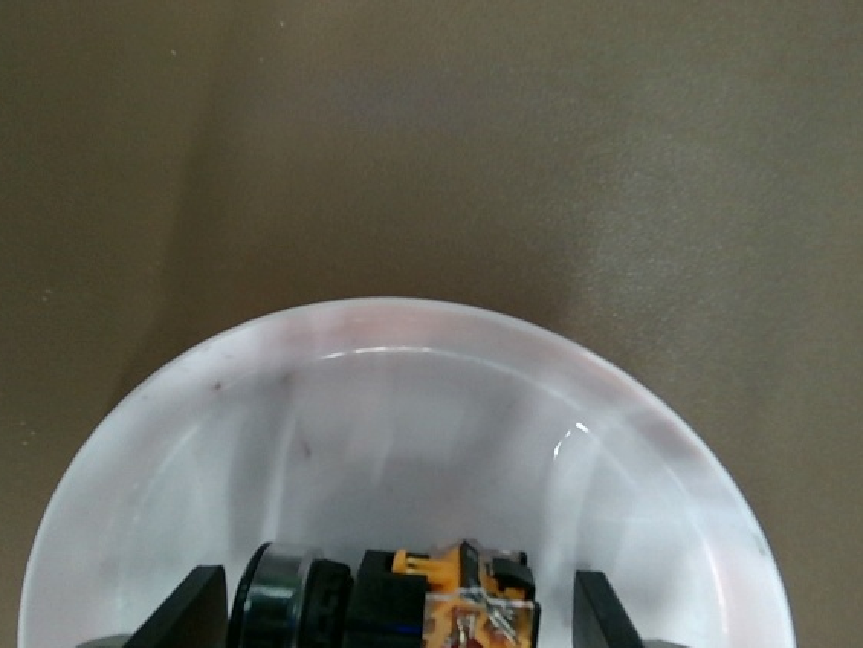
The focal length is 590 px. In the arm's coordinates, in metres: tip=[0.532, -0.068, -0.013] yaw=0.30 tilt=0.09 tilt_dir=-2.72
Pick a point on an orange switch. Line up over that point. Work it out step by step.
Orange switch: pixel (411, 636)
Going straight down, the gripper lands at: (406, 584)
Gap right in the image ≈ 0.006 m
Gap up in the image ≈ 0.007 m (as if seen from straight overhead; perspective puts the point's pixel below the landing spot)
Image right, in the arm's axes = (cos(yaw), sin(yaw)) = (cos(0.30), sin(0.30)) = (0.955, 0.296)
Image up, in the arm's axes = (-sin(yaw), cos(yaw)) = (-0.296, 0.955)
Move = gap right × image right + gap up × image up = 0.006 × (0.955, 0.296) + 0.007 × (-0.296, 0.955) = (0.004, 0.008) m
Goal = tip + move = (0.532, -0.068) + (0.004, 0.008) = (0.536, -0.060) m
Length of the move = √(0.004² + 0.008²) = 0.009 m
Already lined up (within 0.02 m)? 0.009 < 0.02, so yes
